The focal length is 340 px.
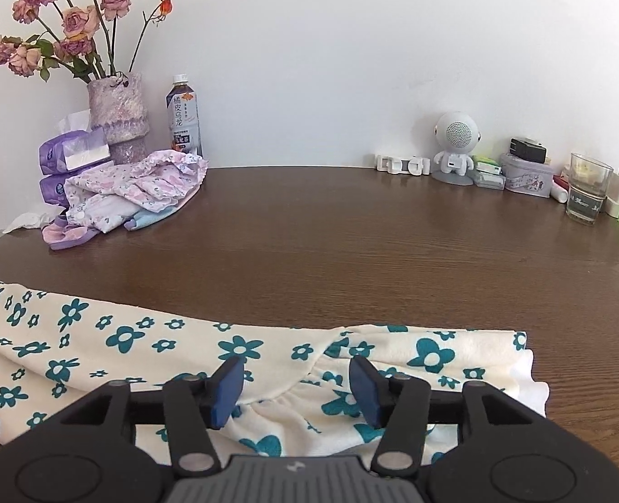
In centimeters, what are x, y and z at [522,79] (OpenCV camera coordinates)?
(42.6, -35.4, 51.8)

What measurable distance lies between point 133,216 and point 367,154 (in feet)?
1.47

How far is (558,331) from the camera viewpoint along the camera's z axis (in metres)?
0.22

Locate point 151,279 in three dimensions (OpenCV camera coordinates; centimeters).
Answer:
(-15.3, 2.5, 30.4)

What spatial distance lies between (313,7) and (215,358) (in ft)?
2.10

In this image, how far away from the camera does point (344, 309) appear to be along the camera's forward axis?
259 millimetres

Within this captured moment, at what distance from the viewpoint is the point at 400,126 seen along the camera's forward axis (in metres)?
0.62

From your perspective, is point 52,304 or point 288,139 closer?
point 52,304

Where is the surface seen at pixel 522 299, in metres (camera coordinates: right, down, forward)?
(0.194, 0.039, 0.261)

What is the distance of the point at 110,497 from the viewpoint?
1.39 inches

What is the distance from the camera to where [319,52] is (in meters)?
0.57

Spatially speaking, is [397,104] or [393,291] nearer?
[393,291]

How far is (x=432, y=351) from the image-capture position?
178mm

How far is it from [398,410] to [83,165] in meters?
0.63

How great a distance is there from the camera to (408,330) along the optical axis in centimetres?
19.3

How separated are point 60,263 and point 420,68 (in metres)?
0.67

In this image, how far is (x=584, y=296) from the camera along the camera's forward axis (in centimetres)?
26.1

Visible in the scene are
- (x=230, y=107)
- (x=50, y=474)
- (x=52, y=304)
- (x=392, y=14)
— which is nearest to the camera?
(x=50, y=474)

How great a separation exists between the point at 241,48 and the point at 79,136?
1.152 feet

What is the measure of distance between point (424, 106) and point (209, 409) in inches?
25.76

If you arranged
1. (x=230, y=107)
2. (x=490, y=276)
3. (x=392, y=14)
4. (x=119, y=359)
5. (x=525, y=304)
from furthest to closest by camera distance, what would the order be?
(x=230, y=107) > (x=392, y=14) > (x=490, y=276) > (x=525, y=304) > (x=119, y=359)

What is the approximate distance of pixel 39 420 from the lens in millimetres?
135

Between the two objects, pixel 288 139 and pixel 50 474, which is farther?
pixel 288 139
